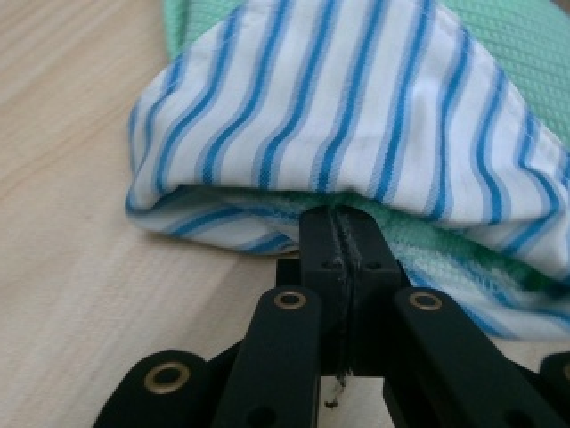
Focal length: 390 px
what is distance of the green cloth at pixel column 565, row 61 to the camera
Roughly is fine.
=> 112 millimeters.
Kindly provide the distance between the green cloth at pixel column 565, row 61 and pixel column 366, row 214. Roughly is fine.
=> 82 millimeters.
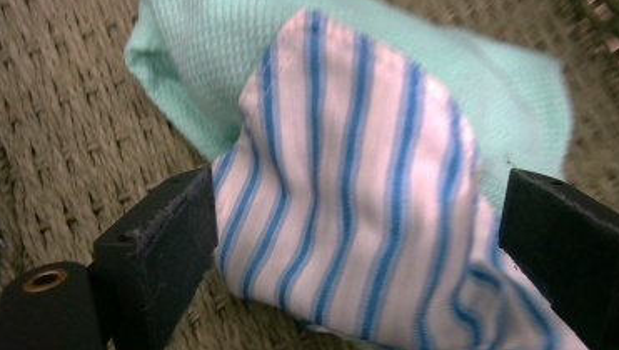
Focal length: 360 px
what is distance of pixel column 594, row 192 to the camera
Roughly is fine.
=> 145 millimeters.
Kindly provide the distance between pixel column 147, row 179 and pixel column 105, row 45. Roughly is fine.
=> 62 millimeters.
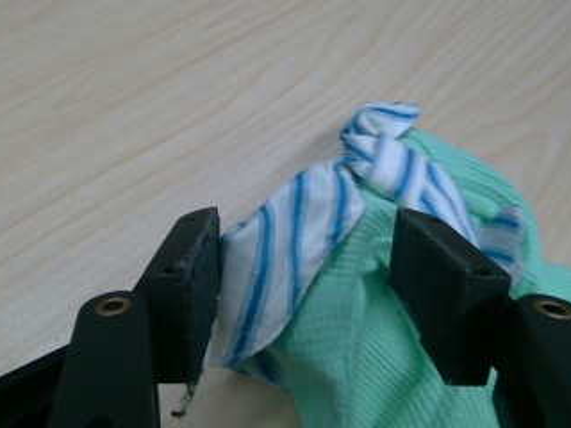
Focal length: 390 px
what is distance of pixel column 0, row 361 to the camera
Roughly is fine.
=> 137 millimeters.
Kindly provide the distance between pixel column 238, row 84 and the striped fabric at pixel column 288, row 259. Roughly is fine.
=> 140 millimeters.
